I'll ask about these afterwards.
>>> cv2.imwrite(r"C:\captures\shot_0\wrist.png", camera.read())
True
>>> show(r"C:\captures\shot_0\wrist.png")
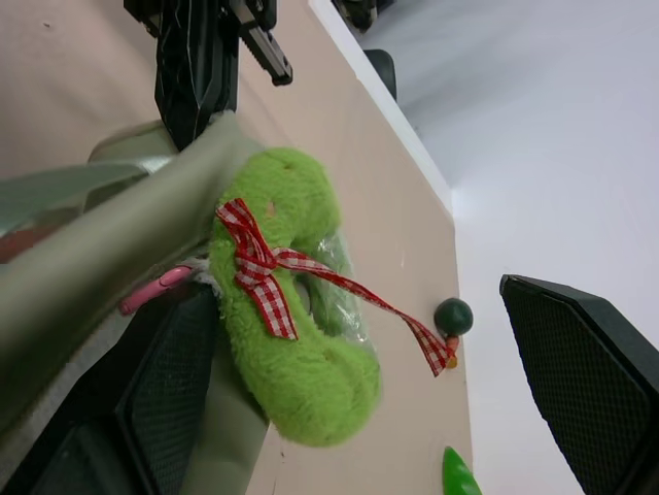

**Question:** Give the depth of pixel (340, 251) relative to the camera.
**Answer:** 0.139 m.

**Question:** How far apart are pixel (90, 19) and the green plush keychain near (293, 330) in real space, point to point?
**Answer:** 0.292 m.

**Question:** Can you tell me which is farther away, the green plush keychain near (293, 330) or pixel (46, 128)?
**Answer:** Pixel (46, 128).

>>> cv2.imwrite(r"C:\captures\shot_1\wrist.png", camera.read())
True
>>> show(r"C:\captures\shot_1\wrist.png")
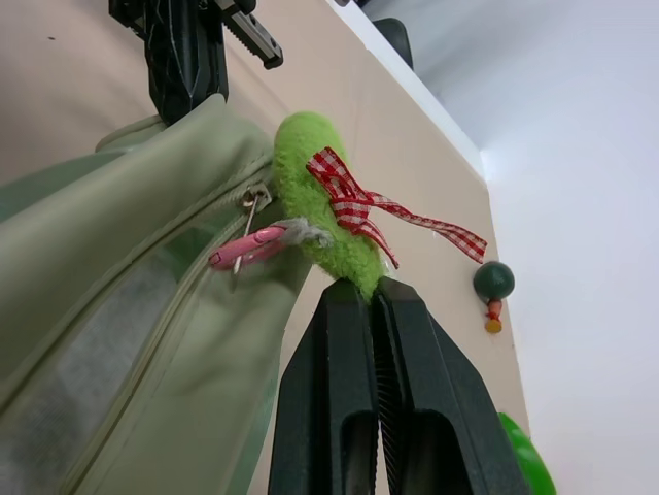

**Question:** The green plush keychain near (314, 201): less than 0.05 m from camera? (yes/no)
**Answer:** No.

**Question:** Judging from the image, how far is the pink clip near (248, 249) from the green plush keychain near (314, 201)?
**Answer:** 0.021 m.

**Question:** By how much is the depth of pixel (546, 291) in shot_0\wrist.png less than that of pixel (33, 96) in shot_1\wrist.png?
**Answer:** 0.158 m.

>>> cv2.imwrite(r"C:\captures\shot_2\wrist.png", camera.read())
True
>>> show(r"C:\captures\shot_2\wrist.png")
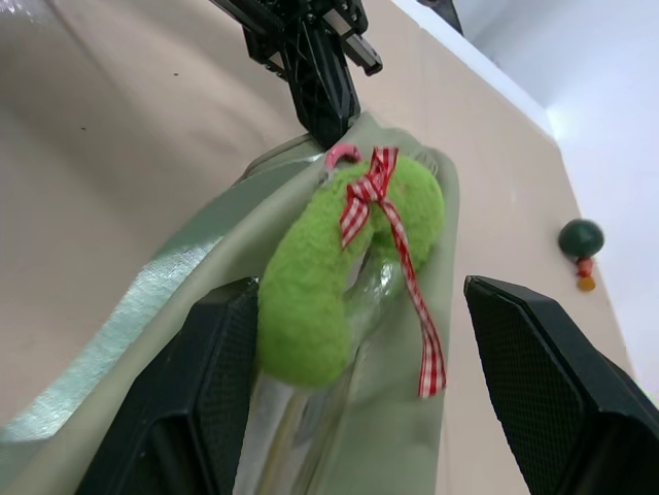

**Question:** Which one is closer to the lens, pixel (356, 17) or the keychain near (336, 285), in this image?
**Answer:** The keychain near (336, 285).

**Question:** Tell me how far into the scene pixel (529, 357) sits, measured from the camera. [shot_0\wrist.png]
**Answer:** 0.091 m.

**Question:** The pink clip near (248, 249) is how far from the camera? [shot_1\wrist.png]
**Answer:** 0.104 m.

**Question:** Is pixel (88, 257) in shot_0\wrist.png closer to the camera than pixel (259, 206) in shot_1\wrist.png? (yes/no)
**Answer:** Yes.

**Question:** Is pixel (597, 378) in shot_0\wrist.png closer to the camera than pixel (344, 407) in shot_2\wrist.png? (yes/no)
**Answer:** Yes.

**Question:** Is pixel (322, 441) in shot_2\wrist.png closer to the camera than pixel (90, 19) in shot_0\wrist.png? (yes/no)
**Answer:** Yes.

